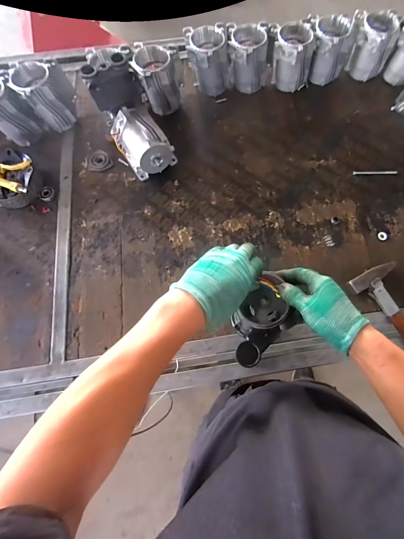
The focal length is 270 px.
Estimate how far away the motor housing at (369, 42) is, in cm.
80.7
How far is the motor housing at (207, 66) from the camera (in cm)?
80.0
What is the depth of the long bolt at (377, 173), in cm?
77.8
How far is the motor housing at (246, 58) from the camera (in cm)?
80.4
